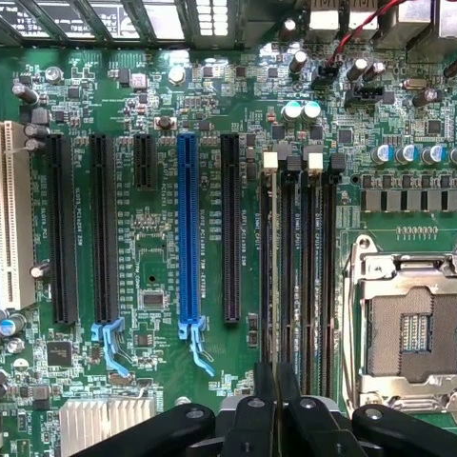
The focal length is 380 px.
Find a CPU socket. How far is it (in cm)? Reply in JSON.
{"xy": [414, 305], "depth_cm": 19.4}
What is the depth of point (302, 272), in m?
0.191
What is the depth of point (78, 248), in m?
0.186
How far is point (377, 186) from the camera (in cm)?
19.1
